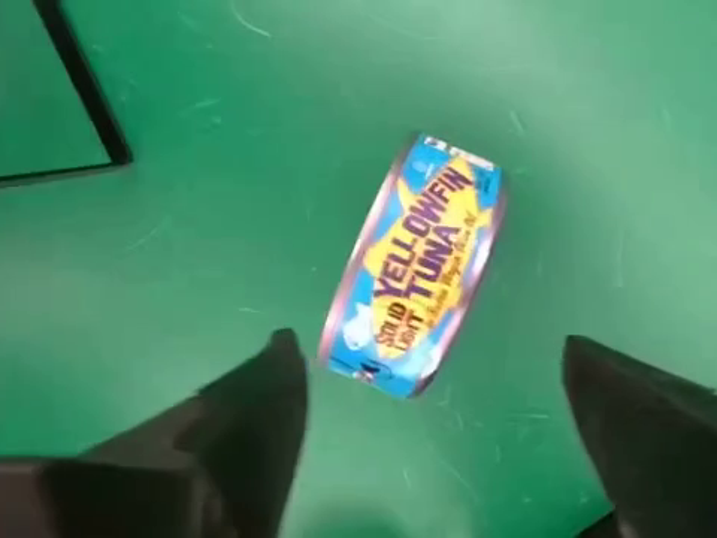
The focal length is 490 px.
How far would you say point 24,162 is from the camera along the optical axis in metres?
0.244

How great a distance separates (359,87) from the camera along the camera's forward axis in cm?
19.7

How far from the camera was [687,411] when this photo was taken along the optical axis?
6.5cm

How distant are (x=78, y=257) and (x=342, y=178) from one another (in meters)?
0.143

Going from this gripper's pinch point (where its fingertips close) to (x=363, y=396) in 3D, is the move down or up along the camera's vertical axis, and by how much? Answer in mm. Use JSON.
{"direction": "down", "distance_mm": 42}

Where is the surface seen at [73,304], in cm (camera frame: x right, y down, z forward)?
(-14.6, 1.8, 26.0)

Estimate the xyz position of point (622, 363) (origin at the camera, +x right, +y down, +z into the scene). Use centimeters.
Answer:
(4.8, 1.7, 8.5)

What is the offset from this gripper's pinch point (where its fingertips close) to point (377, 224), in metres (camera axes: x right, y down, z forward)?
(-0.013, -0.031, 0.016)

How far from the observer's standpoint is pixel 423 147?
13.2cm

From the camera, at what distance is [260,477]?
0.078 metres

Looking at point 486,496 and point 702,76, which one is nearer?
point 702,76

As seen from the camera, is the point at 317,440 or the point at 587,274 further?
the point at 317,440

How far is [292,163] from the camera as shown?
213mm

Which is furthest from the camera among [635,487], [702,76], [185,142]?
[185,142]

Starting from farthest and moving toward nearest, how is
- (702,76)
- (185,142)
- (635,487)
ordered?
(185,142), (702,76), (635,487)

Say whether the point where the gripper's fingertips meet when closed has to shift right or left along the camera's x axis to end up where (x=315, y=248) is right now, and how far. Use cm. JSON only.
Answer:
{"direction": "left", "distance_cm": 3.7}

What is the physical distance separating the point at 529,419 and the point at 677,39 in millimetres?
163

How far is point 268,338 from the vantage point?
0.239m

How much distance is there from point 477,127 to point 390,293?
0.099m

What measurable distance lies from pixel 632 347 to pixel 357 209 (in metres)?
0.130

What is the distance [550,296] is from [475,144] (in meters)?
0.071

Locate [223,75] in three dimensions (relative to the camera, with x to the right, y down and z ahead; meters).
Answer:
(-0.057, -0.082, 0.209)

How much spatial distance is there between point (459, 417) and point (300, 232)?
0.369 feet

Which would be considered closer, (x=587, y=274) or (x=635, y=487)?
(x=635, y=487)

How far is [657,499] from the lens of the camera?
0.071 meters

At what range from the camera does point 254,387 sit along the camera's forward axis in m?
0.080

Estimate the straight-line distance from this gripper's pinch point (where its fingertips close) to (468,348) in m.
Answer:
0.113
